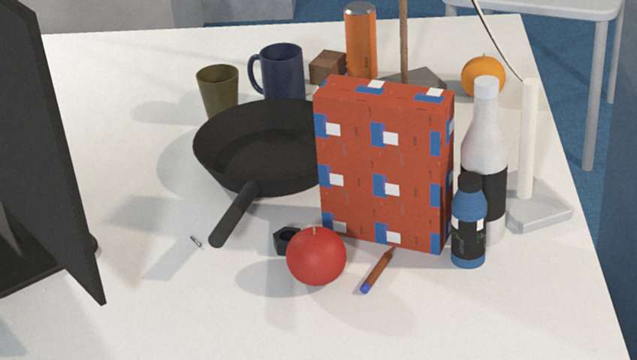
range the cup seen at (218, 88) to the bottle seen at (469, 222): 52 cm
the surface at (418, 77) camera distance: 166 cm
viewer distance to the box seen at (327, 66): 166 cm
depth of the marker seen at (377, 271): 124 cm
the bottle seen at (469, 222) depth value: 121 cm
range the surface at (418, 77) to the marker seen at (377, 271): 52 cm
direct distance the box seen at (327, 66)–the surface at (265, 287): 54 cm
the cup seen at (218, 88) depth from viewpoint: 154 cm
